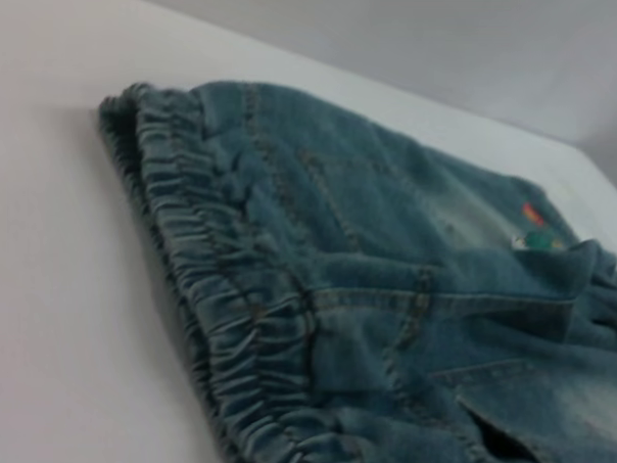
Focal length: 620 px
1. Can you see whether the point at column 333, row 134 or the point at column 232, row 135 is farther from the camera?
the point at column 333, row 134
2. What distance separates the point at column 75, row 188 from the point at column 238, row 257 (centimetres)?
9.6 cm
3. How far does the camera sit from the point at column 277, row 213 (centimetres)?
40.2 cm
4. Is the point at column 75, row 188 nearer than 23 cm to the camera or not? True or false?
false
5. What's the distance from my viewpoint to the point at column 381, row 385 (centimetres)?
34.9 cm
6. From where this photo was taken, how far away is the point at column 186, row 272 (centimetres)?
32.1 cm
